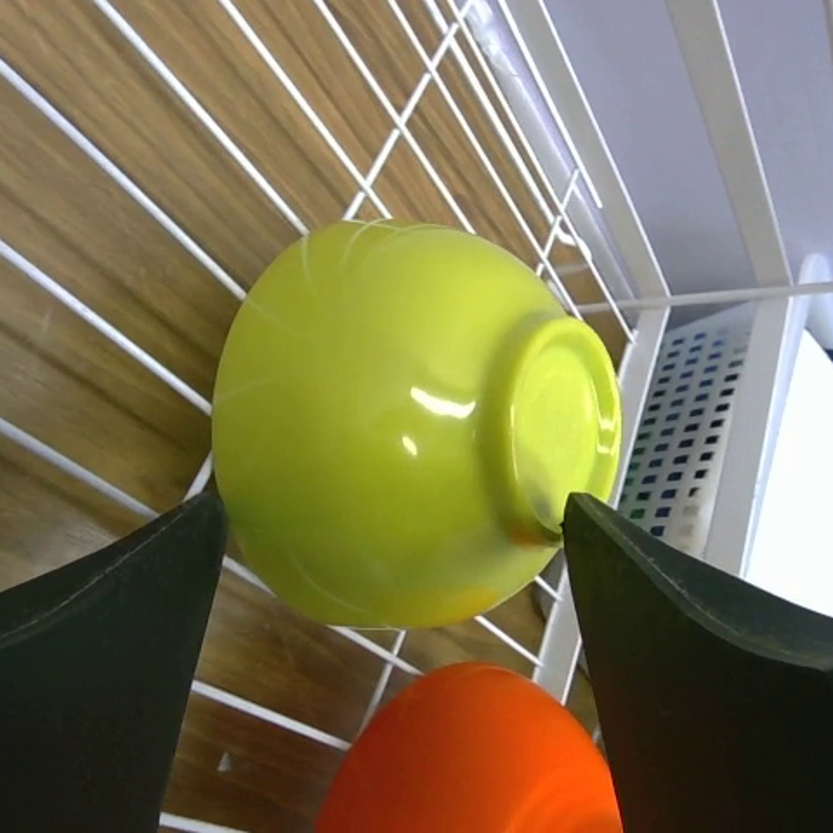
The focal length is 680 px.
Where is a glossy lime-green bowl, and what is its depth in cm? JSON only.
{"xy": [417, 406], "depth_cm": 13.5}
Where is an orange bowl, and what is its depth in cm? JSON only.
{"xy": [474, 750], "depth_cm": 18.6}
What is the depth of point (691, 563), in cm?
10.1
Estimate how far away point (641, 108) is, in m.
0.330
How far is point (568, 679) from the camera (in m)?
0.255
